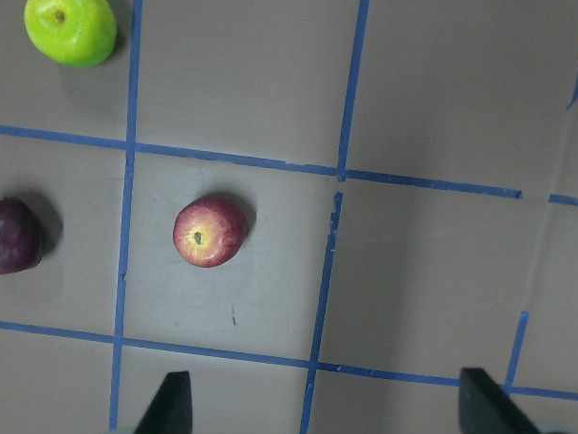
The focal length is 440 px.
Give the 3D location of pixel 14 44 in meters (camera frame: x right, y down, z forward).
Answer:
(-0.301, -0.190, 0.482)

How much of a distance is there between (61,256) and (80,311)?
0.071m

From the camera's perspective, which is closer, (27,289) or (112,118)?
(112,118)

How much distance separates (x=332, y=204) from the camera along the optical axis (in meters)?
0.503

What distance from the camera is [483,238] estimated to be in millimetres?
505

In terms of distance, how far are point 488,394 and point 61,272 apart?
0.520 meters

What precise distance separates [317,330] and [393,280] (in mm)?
109

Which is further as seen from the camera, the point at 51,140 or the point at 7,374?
the point at 7,374

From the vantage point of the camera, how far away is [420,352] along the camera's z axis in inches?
20.93

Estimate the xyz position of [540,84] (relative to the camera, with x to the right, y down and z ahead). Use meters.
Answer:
(0.270, -0.142, 0.473)

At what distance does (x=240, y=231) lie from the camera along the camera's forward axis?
0.468m

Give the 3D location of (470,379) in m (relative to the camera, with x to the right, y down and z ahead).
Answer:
(0.056, 0.050, 0.135)

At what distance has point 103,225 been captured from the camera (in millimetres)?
515

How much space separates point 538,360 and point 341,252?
27.5 centimetres

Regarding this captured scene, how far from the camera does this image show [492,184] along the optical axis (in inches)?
19.41

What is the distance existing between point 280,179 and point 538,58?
304mm

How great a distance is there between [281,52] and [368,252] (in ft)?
0.796

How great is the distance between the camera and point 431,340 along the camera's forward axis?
1.733 feet

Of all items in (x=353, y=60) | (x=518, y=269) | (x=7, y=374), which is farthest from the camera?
(x=7, y=374)

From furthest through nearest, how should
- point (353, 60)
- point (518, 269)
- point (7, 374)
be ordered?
point (7, 374) > point (518, 269) > point (353, 60)

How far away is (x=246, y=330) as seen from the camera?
53.3 centimetres

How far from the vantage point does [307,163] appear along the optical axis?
495 mm

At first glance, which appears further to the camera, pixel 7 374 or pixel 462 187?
pixel 7 374
